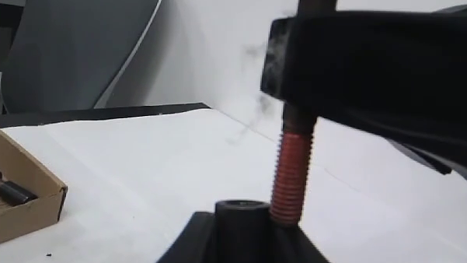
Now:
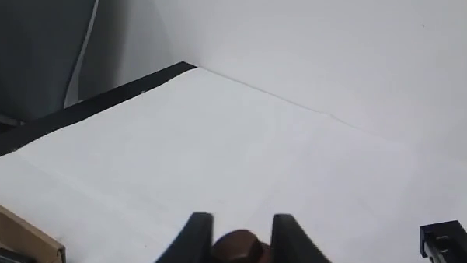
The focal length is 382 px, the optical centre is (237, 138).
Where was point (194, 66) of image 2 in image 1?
[209, 107]
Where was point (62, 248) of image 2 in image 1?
[65, 188]
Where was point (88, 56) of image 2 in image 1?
[118, 87]
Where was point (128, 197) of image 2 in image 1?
[128, 180]
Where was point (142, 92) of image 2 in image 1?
[160, 114]
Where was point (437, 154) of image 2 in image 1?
[414, 221]
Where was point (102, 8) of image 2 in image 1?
[143, 49]
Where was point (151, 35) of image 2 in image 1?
[179, 77]
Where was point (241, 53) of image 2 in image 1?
[254, 103]
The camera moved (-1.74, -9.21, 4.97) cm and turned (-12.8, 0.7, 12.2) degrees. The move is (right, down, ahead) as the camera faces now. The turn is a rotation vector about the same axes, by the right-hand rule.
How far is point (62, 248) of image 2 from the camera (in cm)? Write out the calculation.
Match in image 1: (65, 188)
Lens distortion: small
Corrected for the turn = (65, 188) rotated by (12.8, -0.7, -12.2) degrees = (67, 138)
Shift in y = 138 - 248 = -110 px
Pixels from centre = 138 - 138 = 0 px
Depth = (focal length * move down - pixels from centre * move ahead) / shift = (382 * (-9.21) - 0 * 4.97) / (-110) = (-3518.22 - 0) / (-110) = -3518.22 / (-110) = 32.0 cm
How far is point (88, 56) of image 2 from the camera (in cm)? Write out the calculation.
Match in image 1: (118, 87)
Lens distortion: small
Corrected for the turn = (118, 87) rotated by (12.8, -0.7, -12.2) degrees = (89, 25)
Shift in y = 25 - 56 = -31 px
Pixels from centre = 25 - 138 = -113 px
Depth = (focal length * move down - pixels from centre * move ahead) / shift = (382 * (-9.21) - (-113) * 4.97) / (-31) = (-3518.22 - (-561.61)) / (-31) = -2956.61 / (-31) = 95.4 cm
